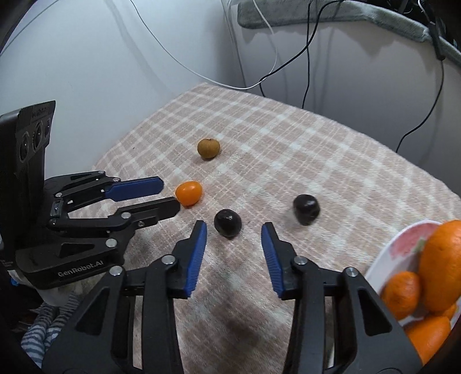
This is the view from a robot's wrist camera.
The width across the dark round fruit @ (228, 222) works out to 2.5 cm.
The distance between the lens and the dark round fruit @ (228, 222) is 14.3 cm.
